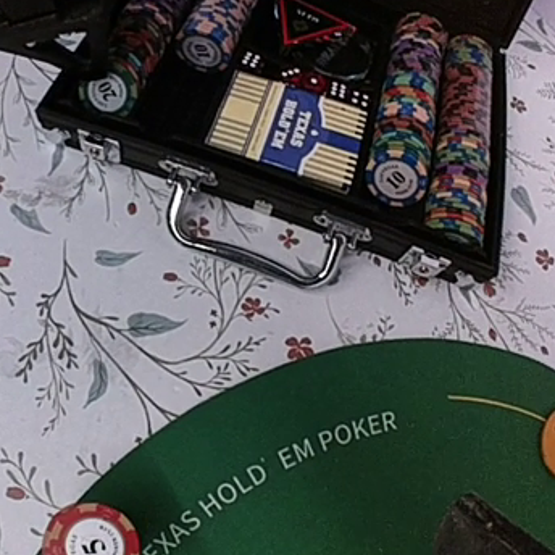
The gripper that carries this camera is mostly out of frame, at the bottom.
Which direction, left or right, aligns the end effector with the case handle? Return JSON.
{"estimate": "left"}

Tell me the distance from the viewpoint to the case handle. In m, please. Return JSON.
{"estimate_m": 0.314}

